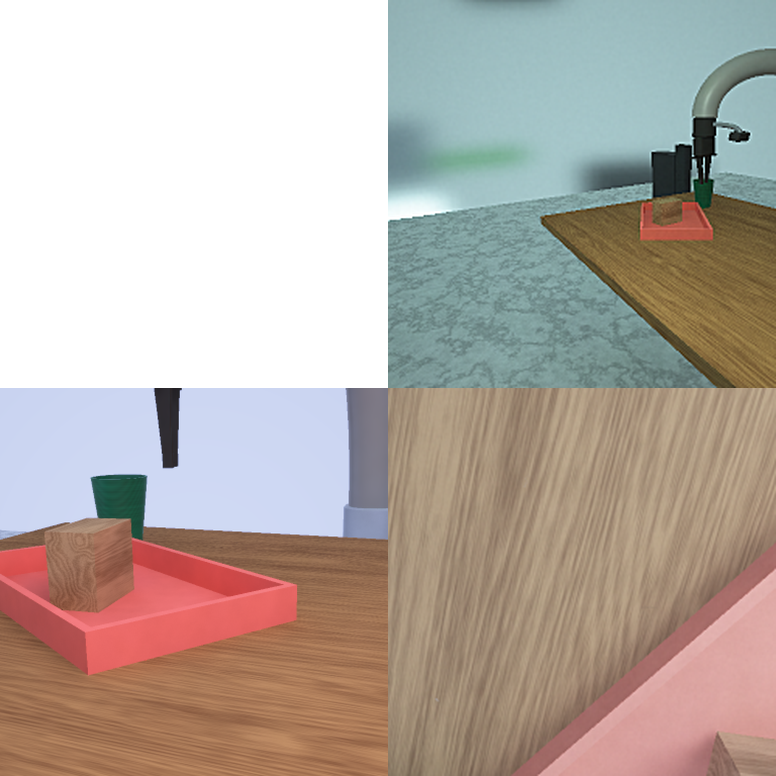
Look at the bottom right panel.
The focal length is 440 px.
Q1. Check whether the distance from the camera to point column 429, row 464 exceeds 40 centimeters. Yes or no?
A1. No.

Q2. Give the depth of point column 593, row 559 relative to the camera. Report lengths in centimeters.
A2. About 24.8 centimeters.

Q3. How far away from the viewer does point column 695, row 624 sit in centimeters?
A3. About 23.7 centimeters.

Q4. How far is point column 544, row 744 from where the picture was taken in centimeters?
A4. About 26.7 centimeters.

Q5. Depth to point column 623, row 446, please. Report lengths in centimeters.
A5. About 23.7 centimeters.

